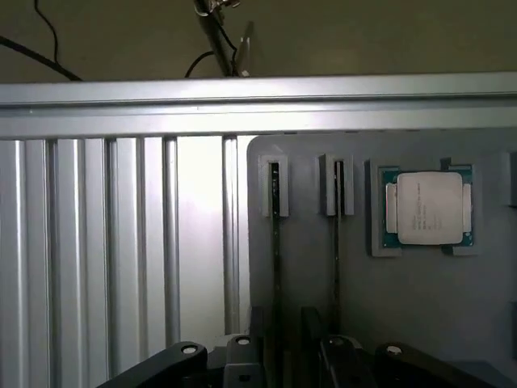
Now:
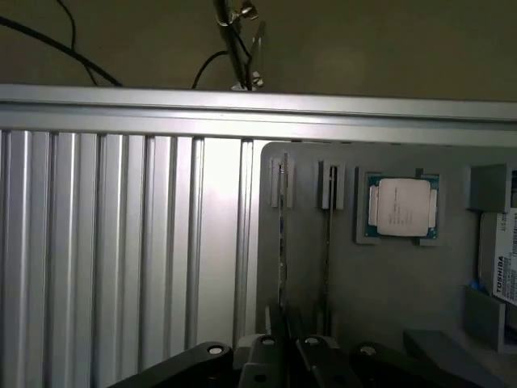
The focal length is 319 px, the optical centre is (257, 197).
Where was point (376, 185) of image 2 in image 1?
[394, 182]
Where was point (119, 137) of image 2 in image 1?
[74, 141]
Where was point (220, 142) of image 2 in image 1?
[197, 142]
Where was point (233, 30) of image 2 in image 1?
[216, 21]
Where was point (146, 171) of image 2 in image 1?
[109, 182]
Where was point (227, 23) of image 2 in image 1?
[207, 13]
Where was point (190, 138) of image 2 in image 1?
[159, 138]
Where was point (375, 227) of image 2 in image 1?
[395, 235]
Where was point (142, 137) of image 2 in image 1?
[102, 141]
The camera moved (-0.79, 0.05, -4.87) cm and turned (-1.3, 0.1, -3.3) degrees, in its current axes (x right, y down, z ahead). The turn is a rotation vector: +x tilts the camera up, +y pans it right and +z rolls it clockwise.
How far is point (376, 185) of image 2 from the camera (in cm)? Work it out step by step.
In image 1: (394, 182)
Lens distortion: small
Corrected for the turn = (394, 182) rotated by (1.3, -0.1, 3.3) degrees = (394, 183)
Parallax in x = 394 - 376 = 18 px
Pixels from centre = 394 - 257 = 137 px
Depth = (focal length × move right - pixels from centre × move ahead) / parallax = (319 × (-0.79) - 137 × (-4.87)) / 18 = (-252.01 - (-667.19)) / 18 = 415.18 / 18 = 23.1 cm
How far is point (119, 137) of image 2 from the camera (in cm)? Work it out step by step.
In image 1: (74, 141)
Lens distortion: small
Corrected for the turn = (74, 141) rotated by (1.3, -0.1, 3.3) degrees = (76, 123)
Parallax in x = 76 - 119 = -43 px
Pixels from centre = 76 - 257 = -181 px
Depth = (focal length × move right - pixels from centre × move ahead) / parallax = (319 × (-0.79) - (-181) × (-4.87)) / (-43) = (-252.01 - 881.47) / (-43) = -1133.48 / (-43) = 26.4 cm
